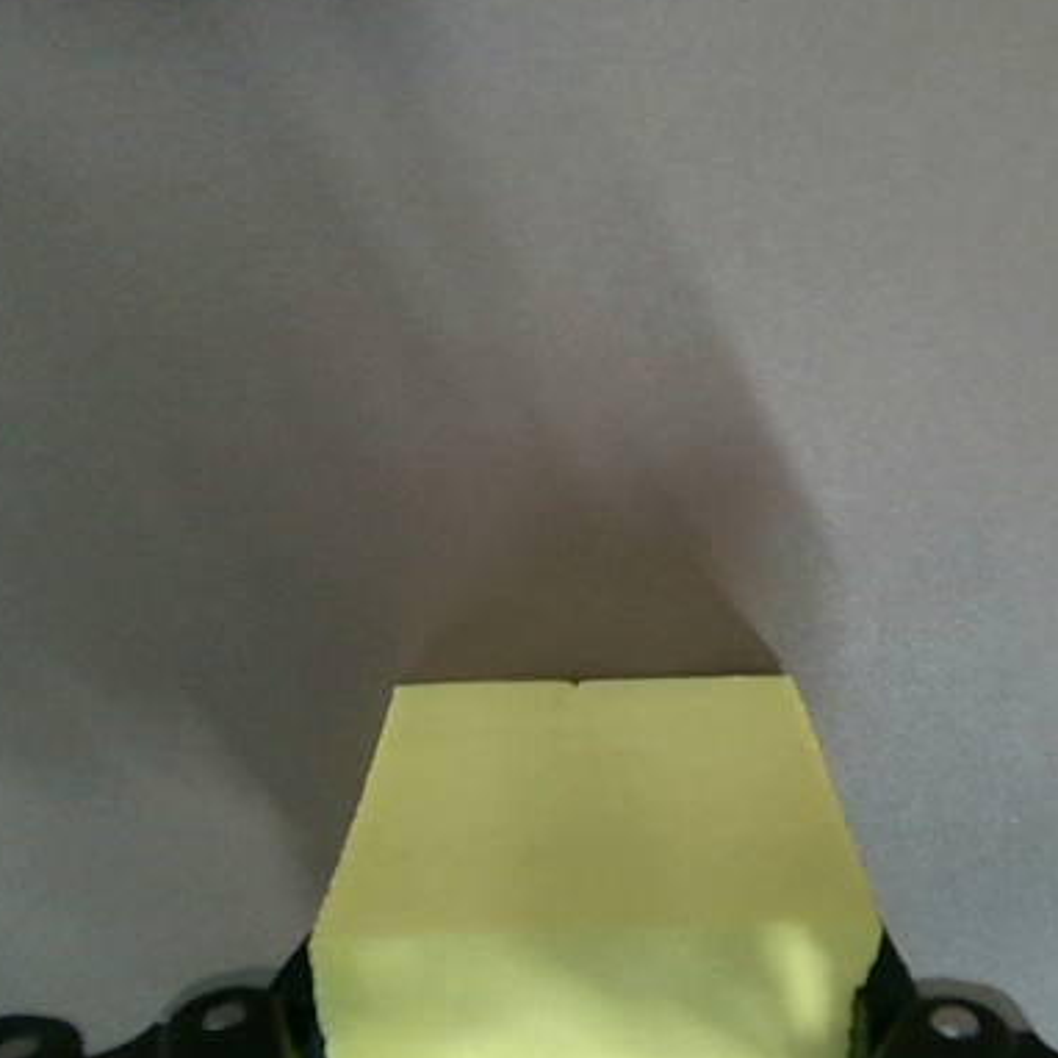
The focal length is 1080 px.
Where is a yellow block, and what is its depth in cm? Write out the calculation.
Location: (596, 937)
Edge pixels: (314, 938), (876, 938)
Apparent size = 876 − 314 = 562 px
Real size ≈ 5.8 cm
Distance = focal length × real size ÷ apparent size = 1080 × 5.8 ÷ 562 = 11.1 cm
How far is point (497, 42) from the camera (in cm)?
13.8
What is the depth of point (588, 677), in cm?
16.9
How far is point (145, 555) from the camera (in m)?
0.154
